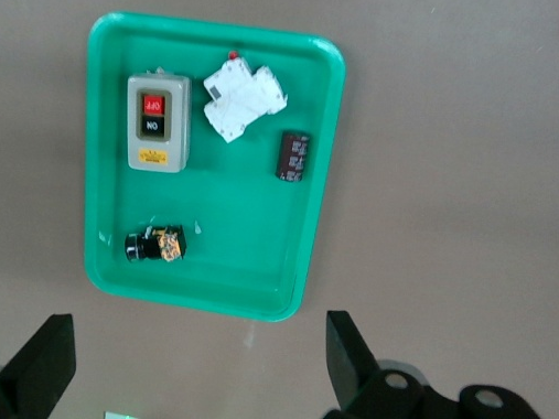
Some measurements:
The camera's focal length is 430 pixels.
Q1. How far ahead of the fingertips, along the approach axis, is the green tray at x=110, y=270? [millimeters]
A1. Approx. 357mm.

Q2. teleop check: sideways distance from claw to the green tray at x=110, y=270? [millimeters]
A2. 138mm to the left.

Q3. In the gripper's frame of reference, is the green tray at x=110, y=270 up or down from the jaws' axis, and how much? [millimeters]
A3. 108mm down.

